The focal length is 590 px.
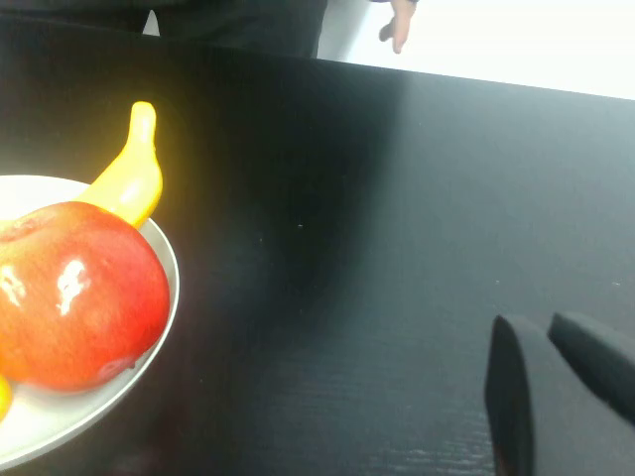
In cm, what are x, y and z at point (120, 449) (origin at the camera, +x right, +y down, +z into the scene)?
(-6.8, 7.4, 21.7)

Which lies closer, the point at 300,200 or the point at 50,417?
the point at 50,417

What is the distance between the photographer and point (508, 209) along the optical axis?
35.2 centimetres

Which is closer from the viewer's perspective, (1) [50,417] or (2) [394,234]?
(1) [50,417]

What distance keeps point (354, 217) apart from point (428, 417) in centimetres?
12.4

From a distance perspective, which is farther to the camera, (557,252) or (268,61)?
(268,61)

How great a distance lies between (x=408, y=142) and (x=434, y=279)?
4.94 inches

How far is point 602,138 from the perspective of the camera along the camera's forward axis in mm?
427

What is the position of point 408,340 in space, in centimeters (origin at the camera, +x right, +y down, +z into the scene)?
(4.5, 4.4, 27.1)

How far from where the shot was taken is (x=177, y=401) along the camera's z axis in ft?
0.77

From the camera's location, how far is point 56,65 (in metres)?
0.41

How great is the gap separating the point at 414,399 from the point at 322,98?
24.2 centimetres

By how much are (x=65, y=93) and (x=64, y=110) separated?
2.1cm

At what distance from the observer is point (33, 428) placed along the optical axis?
8.38 inches

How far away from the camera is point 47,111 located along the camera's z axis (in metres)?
0.37

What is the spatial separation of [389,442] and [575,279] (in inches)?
5.84

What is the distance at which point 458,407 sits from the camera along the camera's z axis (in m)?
0.25

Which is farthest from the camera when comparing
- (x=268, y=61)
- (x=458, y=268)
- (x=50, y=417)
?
(x=268, y=61)

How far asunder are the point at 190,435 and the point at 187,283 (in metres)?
0.08

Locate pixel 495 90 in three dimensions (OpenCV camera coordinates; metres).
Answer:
(0.144, -0.119, 0.463)

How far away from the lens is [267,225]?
31.5 centimetres

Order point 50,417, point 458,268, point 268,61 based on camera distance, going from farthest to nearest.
1. point 268,61
2. point 458,268
3. point 50,417

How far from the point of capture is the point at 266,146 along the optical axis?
368 mm
